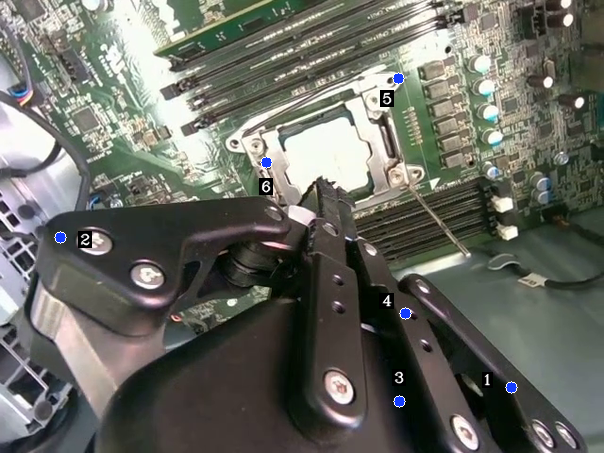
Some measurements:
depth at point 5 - 20 centimetres.
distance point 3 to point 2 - 7 centimetres.
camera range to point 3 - 7 centimetres.
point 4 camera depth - 9 centimetres.
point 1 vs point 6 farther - Point 6.
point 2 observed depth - 7 centimetres.
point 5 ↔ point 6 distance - 9 centimetres.
